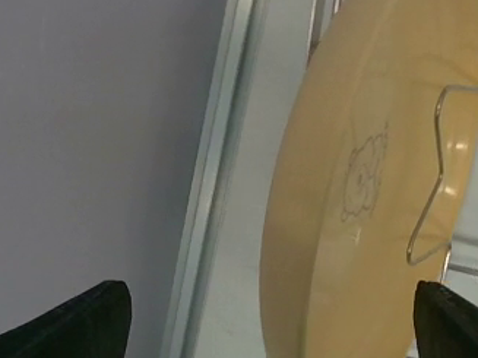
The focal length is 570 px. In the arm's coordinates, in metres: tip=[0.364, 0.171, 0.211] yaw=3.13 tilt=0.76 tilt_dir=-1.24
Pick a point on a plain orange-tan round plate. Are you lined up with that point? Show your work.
Plain orange-tan round plate: pixel (361, 179)
Where the gripper would land, going straight down: (270, 292)
Offset right in the image ≈ 0.007 m
Offset up in the image ≈ 0.022 m
Image right, in the arm's axes = (cos(yaw), sin(yaw)) = (cos(3.13), sin(3.13)) = (-1.000, 0.012)
Image up, in the arm's axes = (-sin(yaw), cos(yaw)) = (-0.012, -1.000)
Move = offset right × image right + offset up × image up = 0.007 × (-1.000, 0.012) + 0.022 × (-0.012, -1.000) = (-0.007, -0.022) m
Target = tip + move = (0.364, 0.171) + (-0.007, -0.022) = (0.357, 0.149) m
Length of the move = √((-0.007)² + (-0.022)²) = 0.023 m
Lined up (within 0.02 m)? 0.023 ≥ 0.02, so no
